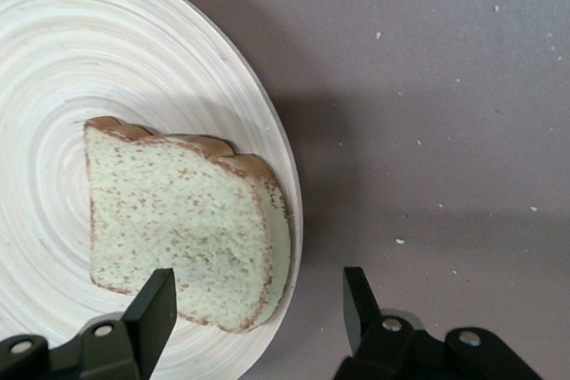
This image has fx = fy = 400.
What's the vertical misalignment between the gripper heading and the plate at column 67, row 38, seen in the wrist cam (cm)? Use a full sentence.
The tool-frame vertical offset from the gripper line to the plate comes out to 11.2 cm up.

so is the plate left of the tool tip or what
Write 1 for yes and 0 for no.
1

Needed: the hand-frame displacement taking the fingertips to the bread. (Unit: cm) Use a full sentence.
In gripper coordinates, the offset from the fingertips to the bread is 4.8 cm left, 1.2 cm up and 7.7 cm forward.

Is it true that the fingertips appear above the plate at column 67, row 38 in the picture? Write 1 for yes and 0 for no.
0.

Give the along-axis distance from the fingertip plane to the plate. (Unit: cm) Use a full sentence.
Ignoring sideways offset, the plate is ahead of the fingertips along the approach axis by 10.6 cm.

